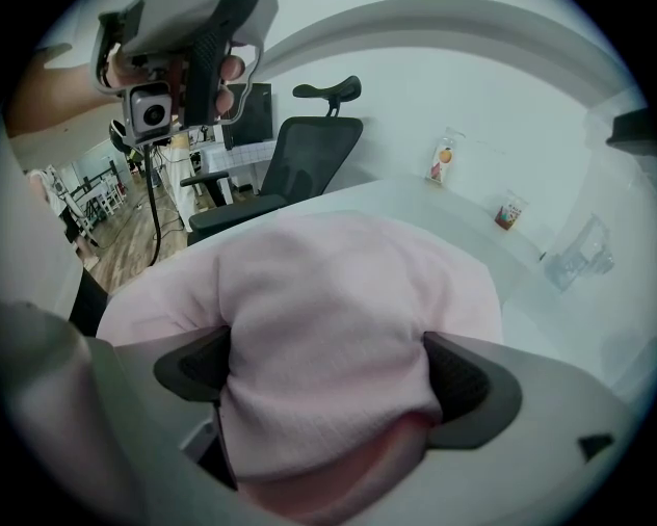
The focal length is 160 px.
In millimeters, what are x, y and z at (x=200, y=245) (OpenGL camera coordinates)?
(-203, 26, -207)

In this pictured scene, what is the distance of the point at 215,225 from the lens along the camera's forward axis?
279 mm

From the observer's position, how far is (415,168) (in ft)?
1.931

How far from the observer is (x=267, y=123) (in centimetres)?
98.7

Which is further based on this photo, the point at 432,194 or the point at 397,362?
the point at 432,194

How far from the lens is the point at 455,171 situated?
1.538 ft

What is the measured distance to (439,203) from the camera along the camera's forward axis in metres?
0.398

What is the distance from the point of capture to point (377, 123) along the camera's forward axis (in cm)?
58.2

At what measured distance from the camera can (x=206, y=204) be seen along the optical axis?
183.7cm

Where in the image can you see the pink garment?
(330, 299)

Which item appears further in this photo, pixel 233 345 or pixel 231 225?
pixel 231 225

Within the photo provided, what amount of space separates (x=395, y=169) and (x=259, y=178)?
74.95 inches

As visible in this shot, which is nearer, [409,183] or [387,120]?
[409,183]

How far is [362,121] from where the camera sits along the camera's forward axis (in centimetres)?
62.6

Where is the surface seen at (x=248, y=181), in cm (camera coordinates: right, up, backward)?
(-124.6, 127.3, -213.4)

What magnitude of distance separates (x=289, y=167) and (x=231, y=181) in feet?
6.488

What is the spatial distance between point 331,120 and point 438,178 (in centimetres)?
51.8

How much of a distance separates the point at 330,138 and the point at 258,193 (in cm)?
191.6
